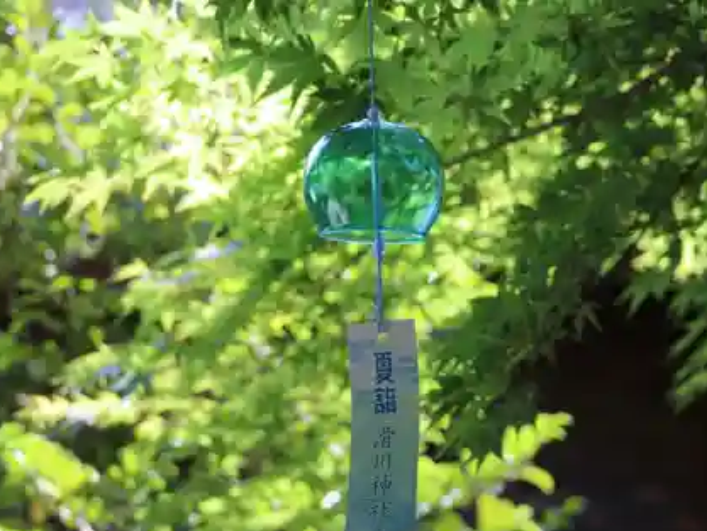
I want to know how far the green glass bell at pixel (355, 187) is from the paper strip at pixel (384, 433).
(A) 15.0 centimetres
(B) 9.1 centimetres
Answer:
A
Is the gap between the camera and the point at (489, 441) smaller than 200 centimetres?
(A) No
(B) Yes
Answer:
B
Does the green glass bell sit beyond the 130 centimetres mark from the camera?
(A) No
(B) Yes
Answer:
A
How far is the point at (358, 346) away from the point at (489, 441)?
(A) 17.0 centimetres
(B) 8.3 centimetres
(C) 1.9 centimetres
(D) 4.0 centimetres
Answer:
A
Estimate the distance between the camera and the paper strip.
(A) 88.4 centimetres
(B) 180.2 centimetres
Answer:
A
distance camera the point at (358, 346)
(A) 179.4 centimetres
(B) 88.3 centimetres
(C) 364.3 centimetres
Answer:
B
